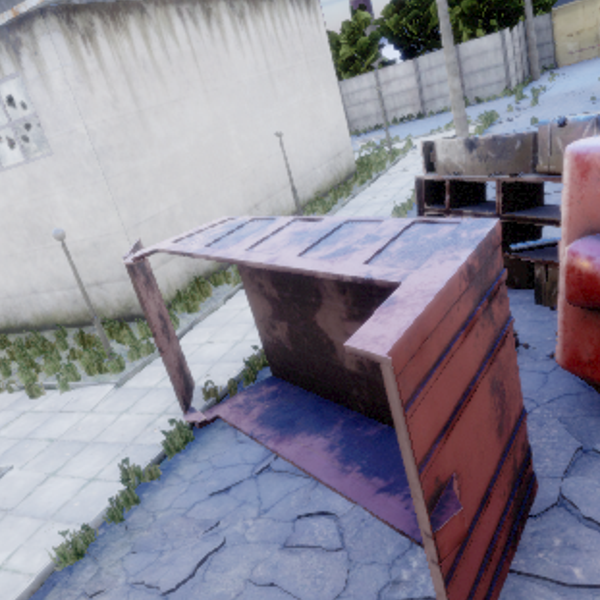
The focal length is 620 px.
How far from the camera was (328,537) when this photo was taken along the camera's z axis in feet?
22.8

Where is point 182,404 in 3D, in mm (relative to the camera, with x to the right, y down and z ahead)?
(-2084, 1843, 10524)

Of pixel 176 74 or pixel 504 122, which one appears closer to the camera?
pixel 176 74

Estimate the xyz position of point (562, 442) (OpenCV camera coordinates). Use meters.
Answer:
(3.09, 1.73, 7.47)

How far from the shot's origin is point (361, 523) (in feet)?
22.9

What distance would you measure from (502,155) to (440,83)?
114 feet

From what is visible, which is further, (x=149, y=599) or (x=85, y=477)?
(x=85, y=477)

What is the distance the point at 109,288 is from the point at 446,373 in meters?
14.3

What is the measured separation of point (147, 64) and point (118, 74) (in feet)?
4.38

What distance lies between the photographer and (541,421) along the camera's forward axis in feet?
26.1

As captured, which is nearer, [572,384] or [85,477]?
[572,384]

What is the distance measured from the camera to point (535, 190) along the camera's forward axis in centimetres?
1184

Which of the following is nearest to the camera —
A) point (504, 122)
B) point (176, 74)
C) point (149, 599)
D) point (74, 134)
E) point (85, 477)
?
point (149, 599)

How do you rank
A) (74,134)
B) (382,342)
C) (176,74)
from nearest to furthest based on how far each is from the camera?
(382,342), (74,134), (176,74)

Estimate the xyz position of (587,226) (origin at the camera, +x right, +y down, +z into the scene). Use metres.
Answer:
(3.20, -0.78, 7.35)

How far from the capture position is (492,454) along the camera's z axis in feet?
18.5

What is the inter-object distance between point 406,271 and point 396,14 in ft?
151

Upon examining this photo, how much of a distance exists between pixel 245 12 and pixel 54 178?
1030 centimetres

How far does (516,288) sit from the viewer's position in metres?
12.1

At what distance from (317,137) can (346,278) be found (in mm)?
22348

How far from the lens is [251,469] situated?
28.6ft

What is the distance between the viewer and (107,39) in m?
16.5

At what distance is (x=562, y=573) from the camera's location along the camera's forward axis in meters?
5.68
